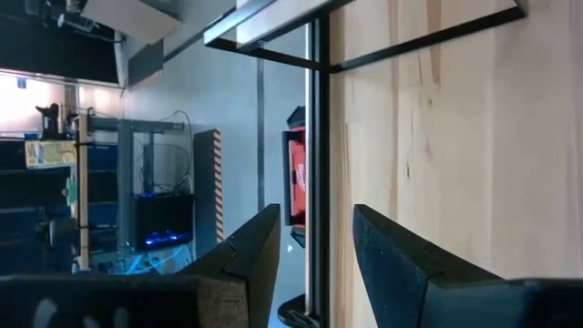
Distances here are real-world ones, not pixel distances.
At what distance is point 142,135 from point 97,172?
20.49 inches

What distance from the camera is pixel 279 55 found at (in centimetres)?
31.3

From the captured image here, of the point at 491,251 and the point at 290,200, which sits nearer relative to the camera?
the point at 491,251

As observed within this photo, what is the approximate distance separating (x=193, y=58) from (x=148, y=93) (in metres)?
1.269

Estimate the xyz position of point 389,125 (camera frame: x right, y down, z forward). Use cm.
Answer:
(10.6, -4.5, 32.4)

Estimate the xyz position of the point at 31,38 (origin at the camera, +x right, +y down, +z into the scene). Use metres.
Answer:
(-3.254, -1.588, 3.633)

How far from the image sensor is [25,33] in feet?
11.780

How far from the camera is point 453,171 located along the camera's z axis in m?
0.276

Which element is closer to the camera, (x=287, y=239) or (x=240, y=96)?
(x=287, y=239)

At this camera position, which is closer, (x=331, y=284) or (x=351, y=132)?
(x=351, y=132)

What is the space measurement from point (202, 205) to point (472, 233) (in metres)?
2.495

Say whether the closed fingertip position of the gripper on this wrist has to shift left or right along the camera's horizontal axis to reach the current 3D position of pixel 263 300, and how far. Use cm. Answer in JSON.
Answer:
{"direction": "left", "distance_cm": 1.7}

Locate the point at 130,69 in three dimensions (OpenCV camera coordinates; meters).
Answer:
(-2.333, -1.389, 4.201)

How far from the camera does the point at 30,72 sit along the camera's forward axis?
3657 mm

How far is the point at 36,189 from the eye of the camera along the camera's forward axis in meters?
2.645

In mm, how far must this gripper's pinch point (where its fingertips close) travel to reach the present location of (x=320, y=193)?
277

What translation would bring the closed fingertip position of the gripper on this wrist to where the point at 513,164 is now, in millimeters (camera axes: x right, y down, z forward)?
(172, -21, 132)

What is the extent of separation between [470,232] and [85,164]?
283.8 centimetres

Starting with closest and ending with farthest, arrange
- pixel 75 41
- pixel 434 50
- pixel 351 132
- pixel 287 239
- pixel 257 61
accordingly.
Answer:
1. pixel 434 50
2. pixel 351 132
3. pixel 287 239
4. pixel 257 61
5. pixel 75 41

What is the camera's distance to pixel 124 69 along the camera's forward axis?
14.575ft

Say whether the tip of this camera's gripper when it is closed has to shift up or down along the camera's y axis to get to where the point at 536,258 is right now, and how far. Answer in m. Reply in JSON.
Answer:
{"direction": "down", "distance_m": 0.054}

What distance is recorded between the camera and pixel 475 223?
0.263 m

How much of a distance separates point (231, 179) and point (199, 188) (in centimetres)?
51.8

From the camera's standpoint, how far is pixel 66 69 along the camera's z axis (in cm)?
388.0

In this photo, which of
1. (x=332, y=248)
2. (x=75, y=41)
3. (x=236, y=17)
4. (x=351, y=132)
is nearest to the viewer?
(x=236, y=17)

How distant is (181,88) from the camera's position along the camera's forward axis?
9.500 feet

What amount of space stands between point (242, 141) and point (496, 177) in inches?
77.09
